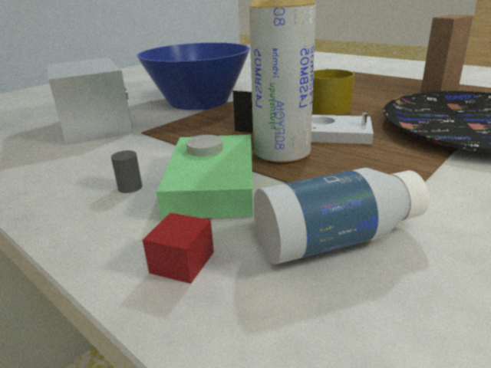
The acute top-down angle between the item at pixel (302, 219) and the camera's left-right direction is 18 degrees.
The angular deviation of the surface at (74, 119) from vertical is 0 degrees.
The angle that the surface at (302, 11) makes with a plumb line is 0 degrees.
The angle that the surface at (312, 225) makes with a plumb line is 22 degrees.
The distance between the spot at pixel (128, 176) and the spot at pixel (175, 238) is 115 mm.
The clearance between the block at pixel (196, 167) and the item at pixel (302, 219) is 24 mm.
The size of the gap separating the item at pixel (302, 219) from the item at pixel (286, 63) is 90 mm.
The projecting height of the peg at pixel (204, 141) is 8 mm.
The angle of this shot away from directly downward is 62 degrees.
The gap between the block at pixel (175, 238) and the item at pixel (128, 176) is 86 mm.
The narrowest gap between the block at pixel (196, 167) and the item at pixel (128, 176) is 27 mm.
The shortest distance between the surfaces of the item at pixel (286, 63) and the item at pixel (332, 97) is 101 mm.
